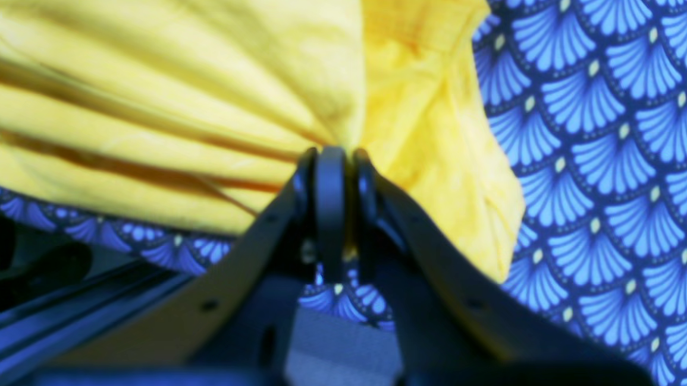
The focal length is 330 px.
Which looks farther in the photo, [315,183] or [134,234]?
[134,234]

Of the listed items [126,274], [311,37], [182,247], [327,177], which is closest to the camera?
[327,177]

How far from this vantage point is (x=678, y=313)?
132mm

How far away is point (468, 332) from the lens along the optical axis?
5.2cm

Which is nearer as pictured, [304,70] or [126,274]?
[304,70]

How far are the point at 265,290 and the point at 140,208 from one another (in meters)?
0.095

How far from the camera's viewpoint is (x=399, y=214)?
8.6cm

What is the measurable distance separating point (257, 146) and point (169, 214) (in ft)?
0.156

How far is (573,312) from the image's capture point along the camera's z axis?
5.34 inches

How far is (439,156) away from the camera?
12.9cm

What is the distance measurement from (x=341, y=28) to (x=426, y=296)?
3.71 inches

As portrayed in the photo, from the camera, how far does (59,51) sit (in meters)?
0.122

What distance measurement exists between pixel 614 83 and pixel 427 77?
76 mm

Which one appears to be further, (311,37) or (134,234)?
(134,234)

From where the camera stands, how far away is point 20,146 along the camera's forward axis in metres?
0.135

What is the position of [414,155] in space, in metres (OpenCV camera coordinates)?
(0.028, -0.015, 0.127)

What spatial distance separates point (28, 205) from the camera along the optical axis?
0.497 ft

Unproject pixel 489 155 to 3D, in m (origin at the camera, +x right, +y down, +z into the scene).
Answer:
(0.060, -0.015, 0.133)

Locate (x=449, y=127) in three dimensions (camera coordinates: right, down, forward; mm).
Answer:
(43, -26, 130)

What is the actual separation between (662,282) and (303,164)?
0.154 metres

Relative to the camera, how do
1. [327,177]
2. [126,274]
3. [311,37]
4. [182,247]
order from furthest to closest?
[126,274] > [182,247] > [311,37] > [327,177]

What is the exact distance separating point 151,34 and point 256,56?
3.9cm

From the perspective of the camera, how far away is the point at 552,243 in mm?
135
